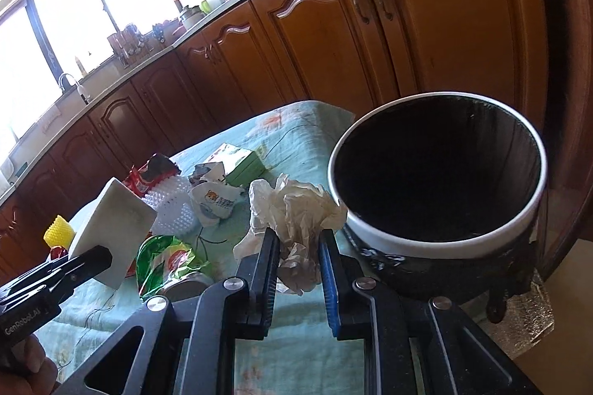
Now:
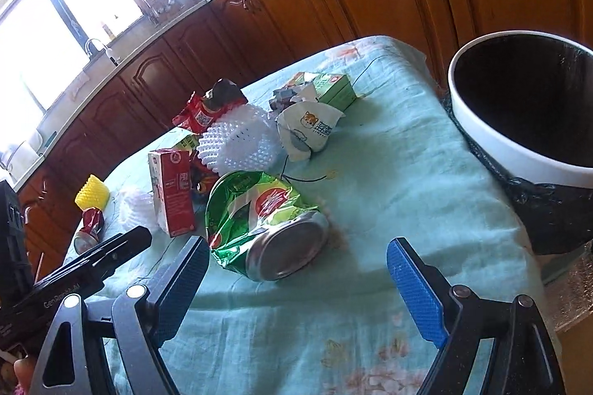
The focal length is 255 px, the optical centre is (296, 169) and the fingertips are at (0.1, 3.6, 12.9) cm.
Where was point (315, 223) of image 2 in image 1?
[198, 281]
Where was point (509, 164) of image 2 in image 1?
[363, 239]
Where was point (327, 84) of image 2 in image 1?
[238, 161]
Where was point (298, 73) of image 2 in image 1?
[223, 144]
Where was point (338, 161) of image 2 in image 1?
[239, 227]
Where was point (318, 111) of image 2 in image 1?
[218, 190]
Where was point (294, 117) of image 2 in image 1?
[200, 194]
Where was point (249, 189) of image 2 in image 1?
[164, 250]
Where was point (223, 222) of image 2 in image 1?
[147, 275]
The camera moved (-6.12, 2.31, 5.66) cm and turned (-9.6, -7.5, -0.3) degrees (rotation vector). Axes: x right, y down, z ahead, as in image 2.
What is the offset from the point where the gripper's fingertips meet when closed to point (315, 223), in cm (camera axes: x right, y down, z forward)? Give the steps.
Match in image 1: (198, 281)
Lens distortion: too large to triangulate
Estimated depth ~ 14.2 cm
Right of the camera = (x - centre x) * depth / focal length = (315 - 296) * 14.2 / 255 = 1.1 cm
Down from the camera = (y - centre y) * depth / focal length = (223 - 169) * 14.2 / 255 = 3.0 cm
From the fingertips = (right, down, depth) - fingertips = (1.1, 3.0, 14.2) - (0.1, 3.6, 12.9) = (1.0, -0.6, 1.3) cm
Is that point where the fingertips would close? maybe
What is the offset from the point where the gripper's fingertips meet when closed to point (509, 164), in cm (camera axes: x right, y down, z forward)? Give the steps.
Match in image 1: (363, 239)
Lens distortion: too large to triangulate
Estimated depth ~ 11.7 cm
Right of the camera ~ 13.2 cm
Down from the camera ~ -0.3 cm
From the fingertips = (right, down, depth) - fingertips = (13.2, -0.3, 11.7) - (0.1, 3.6, 12.9) = (13.1, -3.9, -1.2) cm
Is that point where the fingertips would close? no
